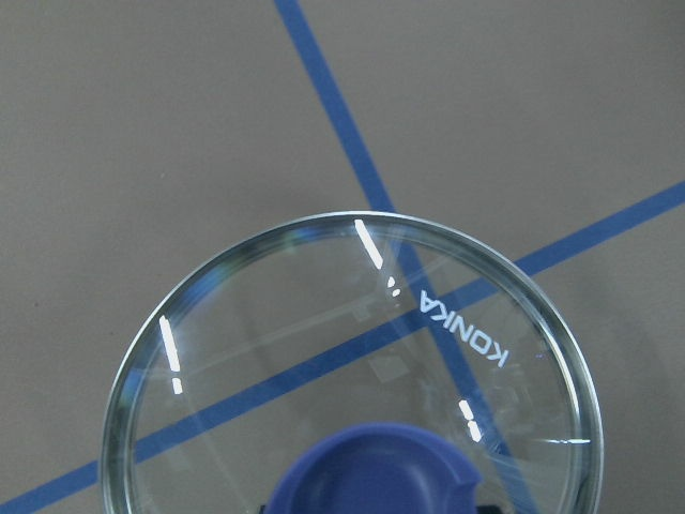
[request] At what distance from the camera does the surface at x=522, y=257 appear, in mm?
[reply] 239 mm
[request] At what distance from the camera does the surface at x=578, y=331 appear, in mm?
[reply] 241 mm
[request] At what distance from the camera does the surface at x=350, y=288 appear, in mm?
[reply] 229 mm
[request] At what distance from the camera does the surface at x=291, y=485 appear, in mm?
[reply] 132 mm
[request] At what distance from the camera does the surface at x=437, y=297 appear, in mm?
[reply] 229 mm
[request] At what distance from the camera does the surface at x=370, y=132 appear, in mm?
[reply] 233 mm
